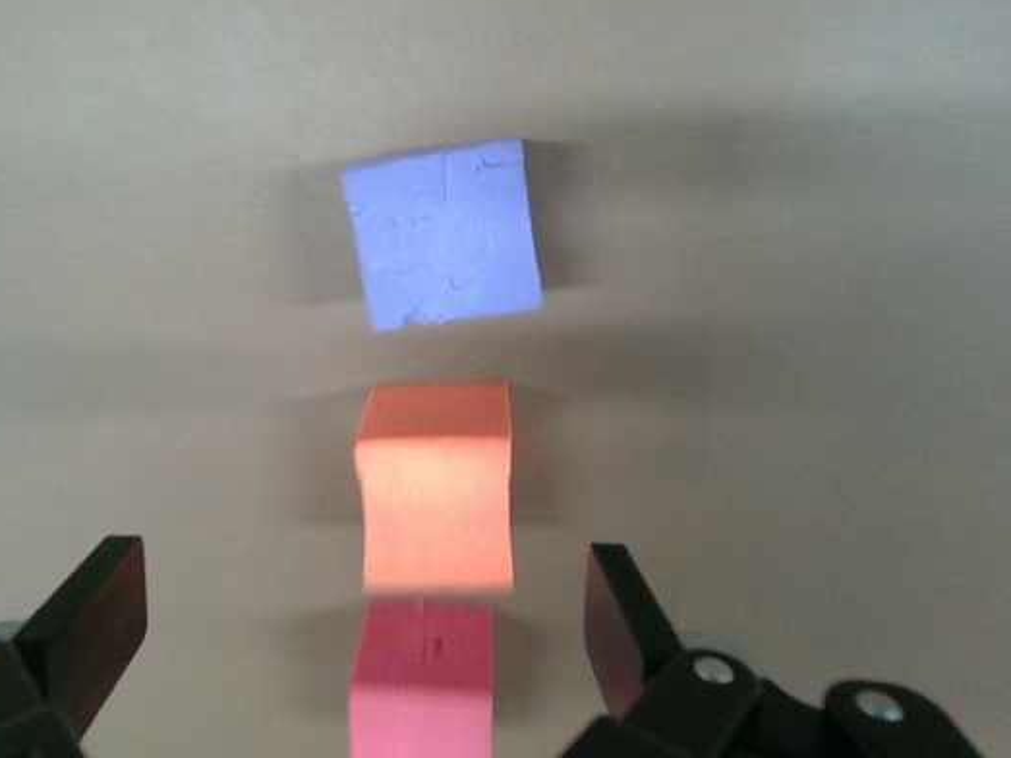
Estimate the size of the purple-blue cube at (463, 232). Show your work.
Physical size ~ 6.1 cm
Edge pixels: (355, 248), (532, 223)
Size in the image = sqrt((532 - 355)**2 + (248 - 223)**2) = 179 px
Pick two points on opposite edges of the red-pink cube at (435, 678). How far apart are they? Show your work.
Physical size ~ 5.9 cm
Edge pixels: (352, 678), (491, 678)
Size in the image = 491 - 352 = 139 px
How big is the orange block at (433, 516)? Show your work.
Physical size ~ 8.6 cm
Edge pixels: (433, 383), (433, 592)
Size in the image = 592 - 383 = 209 px
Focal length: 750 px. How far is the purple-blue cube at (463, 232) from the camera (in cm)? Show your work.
Distance from the camera = focal length * physical size / size in the image = 750 * 6.1 / 179 = 25.6 cm
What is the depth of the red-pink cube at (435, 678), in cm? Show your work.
Distance from the camera = focal length * physical size / size in the image = 750 * 5.9 / 139 = 31.8 cm
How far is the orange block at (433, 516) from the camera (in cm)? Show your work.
Distance from the camera = focal length * physical size / size in the image = 750 * 8.6 / 209 = 30.9 cm
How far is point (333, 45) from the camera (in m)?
0.30
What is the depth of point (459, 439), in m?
0.28
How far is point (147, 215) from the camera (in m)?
0.33
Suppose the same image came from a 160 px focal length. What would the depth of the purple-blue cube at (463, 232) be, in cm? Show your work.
Distance from the camera = focal length * physical size / size in the image = 160 * 6.1 / 179 = 5.5 cm
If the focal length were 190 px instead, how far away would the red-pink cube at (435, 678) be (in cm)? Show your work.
Distance from the camera = focal length * physical size / size in the image = 190 * 5.9 / 139 = 8.1 cm
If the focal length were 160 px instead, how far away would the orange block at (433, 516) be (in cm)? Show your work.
Distance from the camera = focal length * physical size / size in the image = 160 * 8.6 / 209 = 6.6 cm
